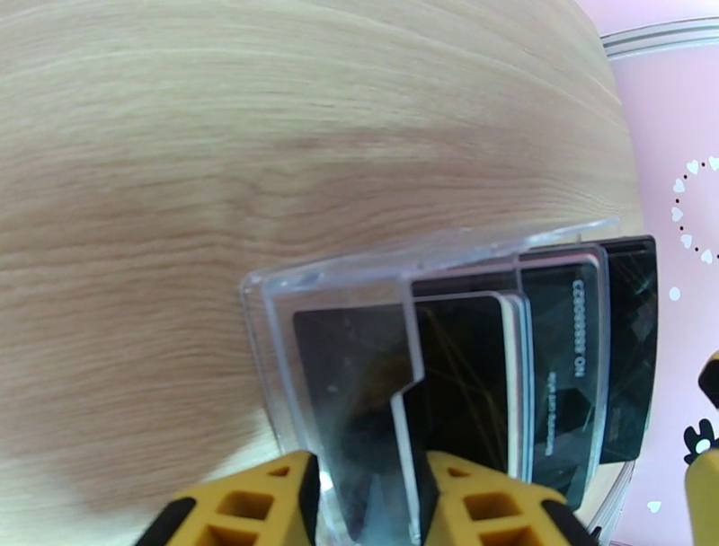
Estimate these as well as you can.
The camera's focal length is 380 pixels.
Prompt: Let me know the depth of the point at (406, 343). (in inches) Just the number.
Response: 3.2

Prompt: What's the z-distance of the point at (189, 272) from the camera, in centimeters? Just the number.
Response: 9.0

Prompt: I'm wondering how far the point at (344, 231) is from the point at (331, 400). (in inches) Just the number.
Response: 2.1

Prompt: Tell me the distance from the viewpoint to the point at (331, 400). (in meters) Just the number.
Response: 0.092

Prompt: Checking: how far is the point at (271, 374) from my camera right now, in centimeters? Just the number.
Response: 10.3

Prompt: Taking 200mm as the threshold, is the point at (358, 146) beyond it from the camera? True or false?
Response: False.

